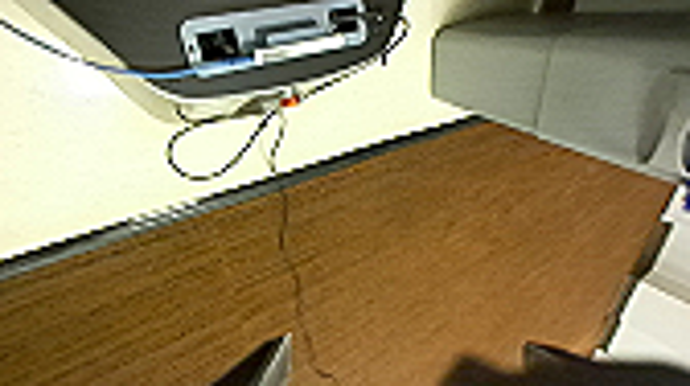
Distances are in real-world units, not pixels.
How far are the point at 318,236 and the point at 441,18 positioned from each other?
0.676m

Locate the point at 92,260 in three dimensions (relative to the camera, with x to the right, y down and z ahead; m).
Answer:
(-0.492, 0.132, 0.726)

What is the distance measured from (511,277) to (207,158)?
62.53 inches

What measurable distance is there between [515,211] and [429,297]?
555 millimetres

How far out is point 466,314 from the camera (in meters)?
1.670

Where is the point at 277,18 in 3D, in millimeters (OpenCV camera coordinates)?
(-74, -191, 406)

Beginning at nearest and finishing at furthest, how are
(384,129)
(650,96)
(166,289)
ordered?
(650,96) → (166,289) → (384,129)

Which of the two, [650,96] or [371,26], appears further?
[650,96]

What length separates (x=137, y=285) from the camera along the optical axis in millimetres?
790

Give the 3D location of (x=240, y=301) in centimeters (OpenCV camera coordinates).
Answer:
(-26.5, 27.6, 94.5)

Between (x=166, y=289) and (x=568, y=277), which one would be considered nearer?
(x=166, y=289)

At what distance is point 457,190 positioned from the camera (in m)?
1.334

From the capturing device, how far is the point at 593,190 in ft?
6.775

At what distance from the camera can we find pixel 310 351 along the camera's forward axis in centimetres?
113.1

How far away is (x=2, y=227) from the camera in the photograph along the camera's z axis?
0.638m

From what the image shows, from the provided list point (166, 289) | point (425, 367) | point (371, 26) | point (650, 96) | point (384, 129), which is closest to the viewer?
point (371, 26)

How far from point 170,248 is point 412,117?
0.720 meters

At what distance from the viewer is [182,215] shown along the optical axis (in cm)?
79.6

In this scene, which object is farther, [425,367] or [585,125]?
[425,367]

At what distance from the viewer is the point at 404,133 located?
1086 millimetres

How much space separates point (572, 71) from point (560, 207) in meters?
1.356

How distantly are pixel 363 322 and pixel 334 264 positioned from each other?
0.297m

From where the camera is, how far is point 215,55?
1.260ft
